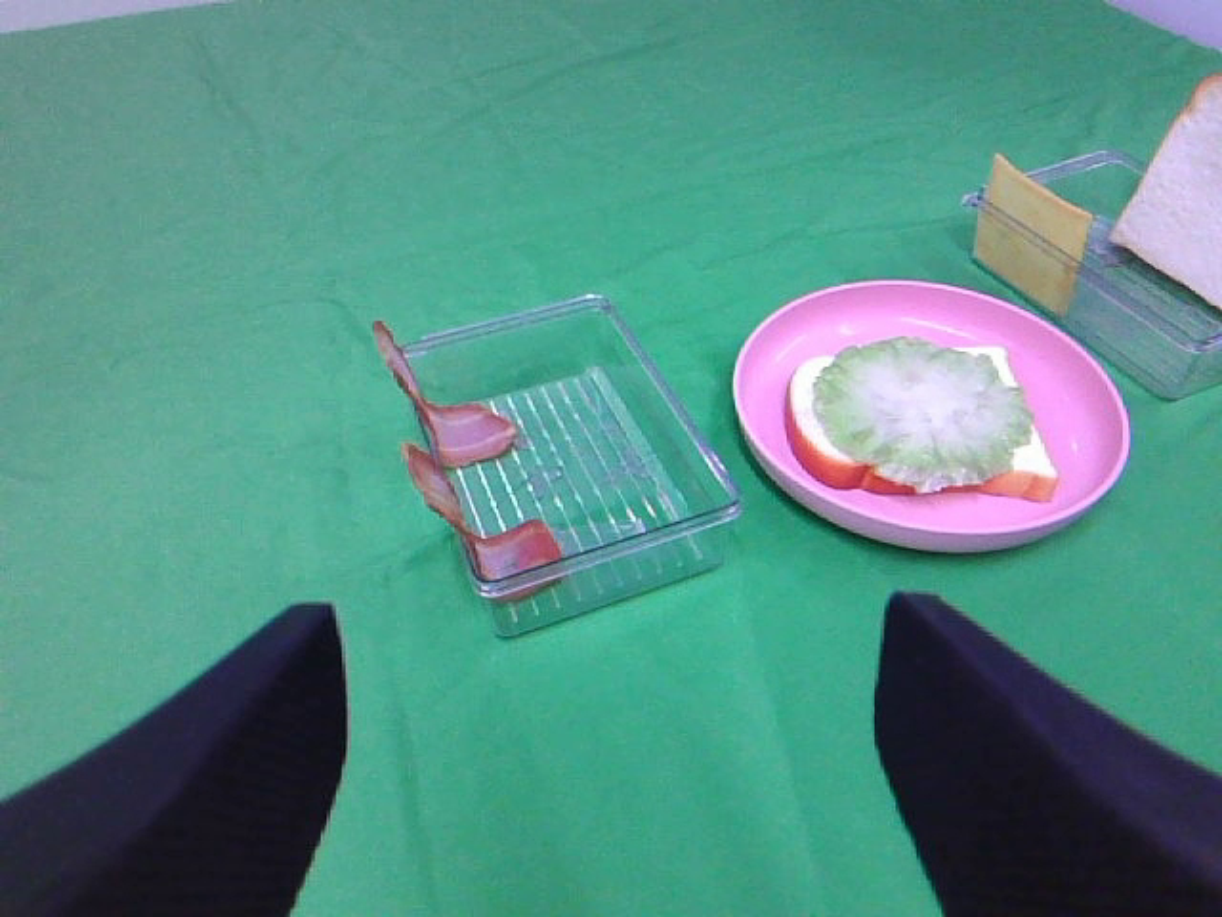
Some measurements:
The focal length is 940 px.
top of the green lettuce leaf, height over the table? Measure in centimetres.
Measured up from the table, the highest point of the green lettuce leaf is at 3.0 cm.

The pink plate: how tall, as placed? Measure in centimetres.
The pink plate stands 2.9 cm high.

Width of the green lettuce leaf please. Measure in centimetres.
The green lettuce leaf is approximately 11.3 cm in width.

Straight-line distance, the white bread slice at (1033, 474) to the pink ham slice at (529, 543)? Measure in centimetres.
The segment joining the white bread slice at (1033, 474) and the pink ham slice at (529, 543) has a length of 26.4 cm.

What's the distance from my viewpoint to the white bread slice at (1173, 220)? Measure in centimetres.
Measured from the camera, the white bread slice at (1173, 220) is 63.1 cm away.

